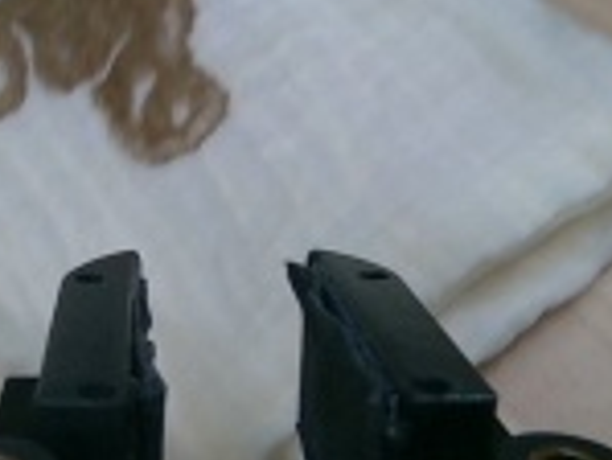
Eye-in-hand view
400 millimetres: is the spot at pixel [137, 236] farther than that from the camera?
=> no
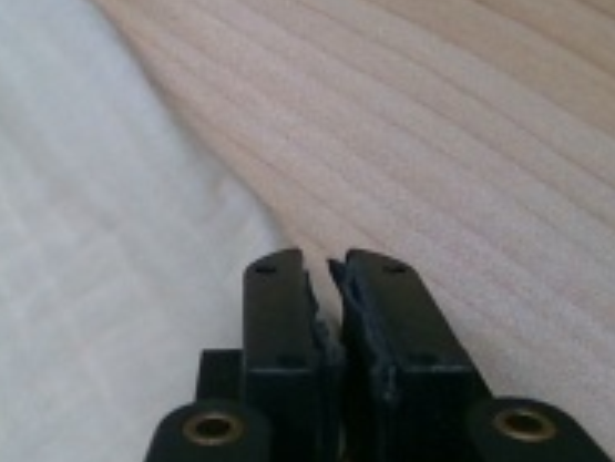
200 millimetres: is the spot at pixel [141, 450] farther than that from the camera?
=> no
